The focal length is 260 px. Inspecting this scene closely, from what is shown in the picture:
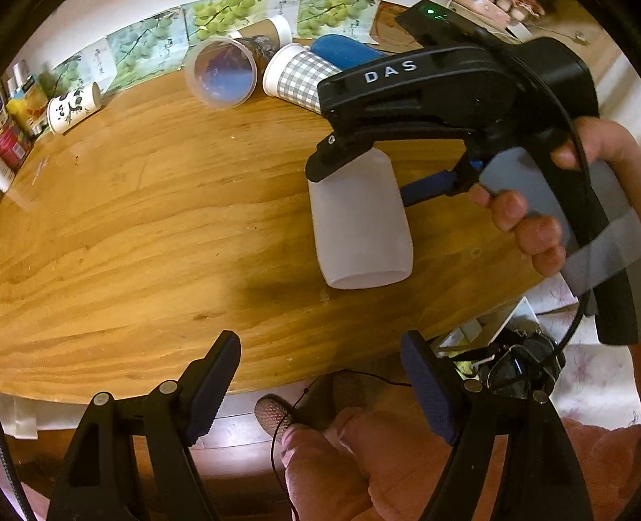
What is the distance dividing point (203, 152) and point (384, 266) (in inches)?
7.86

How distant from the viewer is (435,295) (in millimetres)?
196

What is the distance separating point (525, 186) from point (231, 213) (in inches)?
7.83

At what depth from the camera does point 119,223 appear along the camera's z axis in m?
0.18

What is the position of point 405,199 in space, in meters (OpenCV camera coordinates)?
(0.072, -0.052, 0.206)

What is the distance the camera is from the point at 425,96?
7.8 centimetres

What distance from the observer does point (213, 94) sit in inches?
9.26

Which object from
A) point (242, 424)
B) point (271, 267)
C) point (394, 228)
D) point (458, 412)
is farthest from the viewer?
point (242, 424)

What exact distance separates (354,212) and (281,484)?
1023 millimetres

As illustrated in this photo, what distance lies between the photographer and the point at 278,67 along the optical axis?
0.661ft

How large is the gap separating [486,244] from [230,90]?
12.69 inches

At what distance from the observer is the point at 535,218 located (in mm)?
86

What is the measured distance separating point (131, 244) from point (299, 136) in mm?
188

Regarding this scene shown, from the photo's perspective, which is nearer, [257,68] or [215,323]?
[215,323]

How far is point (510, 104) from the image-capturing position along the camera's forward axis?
0.07 metres

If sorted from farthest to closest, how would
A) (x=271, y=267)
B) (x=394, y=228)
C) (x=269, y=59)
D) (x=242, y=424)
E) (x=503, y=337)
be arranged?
(x=242, y=424) > (x=503, y=337) > (x=269, y=59) > (x=271, y=267) > (x=394, y=228)

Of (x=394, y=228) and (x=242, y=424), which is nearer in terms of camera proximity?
(x=394, y=228)

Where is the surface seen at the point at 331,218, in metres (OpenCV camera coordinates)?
(0.006, -0.025, 0.155)

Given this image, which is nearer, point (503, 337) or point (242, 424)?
point (503, 337)

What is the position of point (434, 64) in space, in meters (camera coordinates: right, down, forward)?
(0.042, -0.073, 0.067)

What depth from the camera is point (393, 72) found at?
0.07 metres

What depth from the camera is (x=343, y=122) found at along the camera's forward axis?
0.10 meters

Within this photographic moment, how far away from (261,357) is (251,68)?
26.5 centimetres
